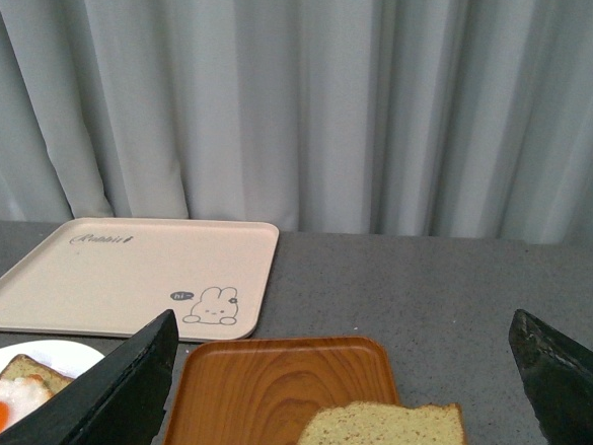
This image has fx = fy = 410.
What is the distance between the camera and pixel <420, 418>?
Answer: 34.9 cm.
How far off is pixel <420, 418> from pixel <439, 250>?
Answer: 33.8 cm.
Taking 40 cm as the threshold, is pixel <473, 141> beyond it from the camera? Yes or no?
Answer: Yes.
